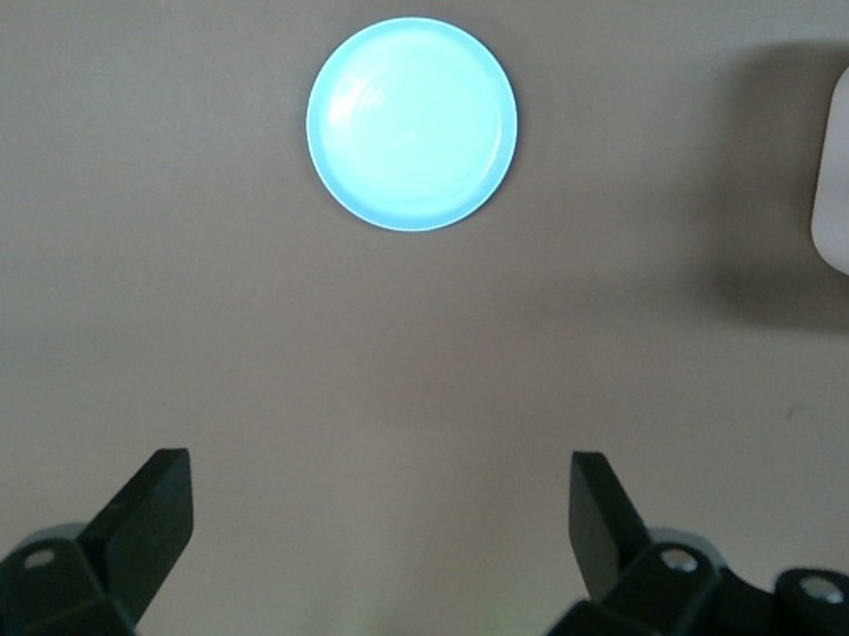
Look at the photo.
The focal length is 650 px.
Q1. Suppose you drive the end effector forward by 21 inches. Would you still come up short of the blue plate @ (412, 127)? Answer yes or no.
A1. No

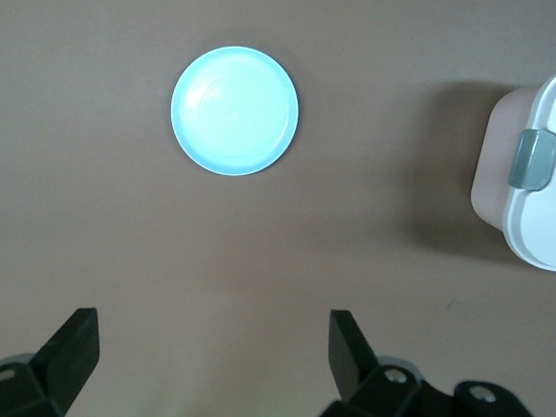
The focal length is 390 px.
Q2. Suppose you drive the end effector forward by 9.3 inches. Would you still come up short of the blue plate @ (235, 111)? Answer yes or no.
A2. Yes

